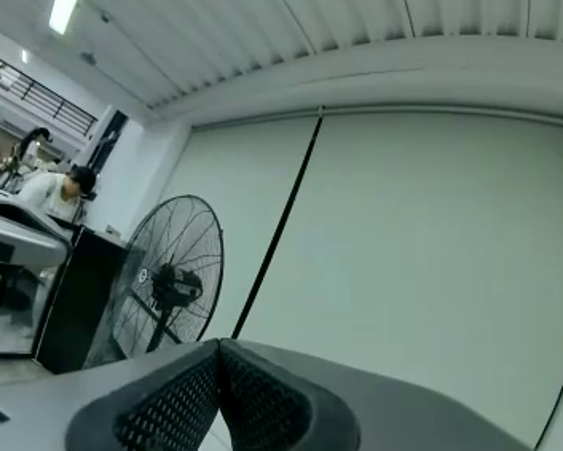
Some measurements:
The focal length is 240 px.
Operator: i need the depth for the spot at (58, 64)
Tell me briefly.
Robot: About 192 cm.
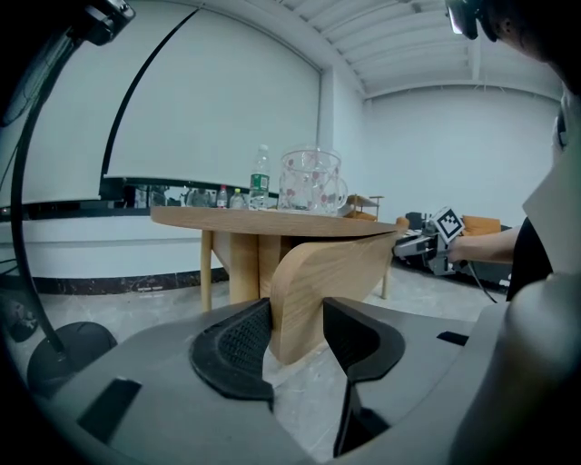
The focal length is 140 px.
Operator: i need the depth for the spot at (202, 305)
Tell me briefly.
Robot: About 42 cm.
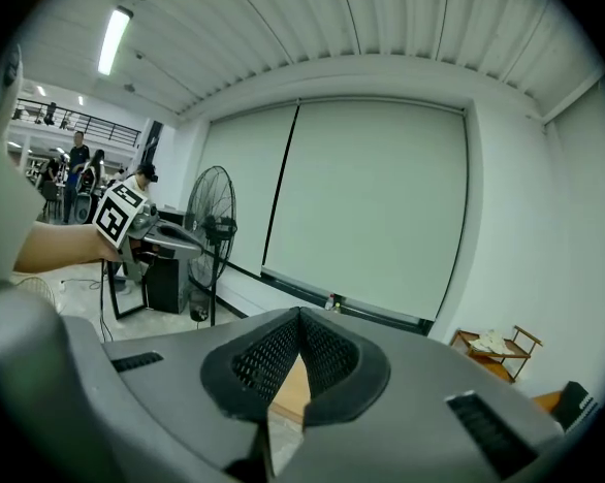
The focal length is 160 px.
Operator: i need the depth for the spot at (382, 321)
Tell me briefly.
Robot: About 130 cm.
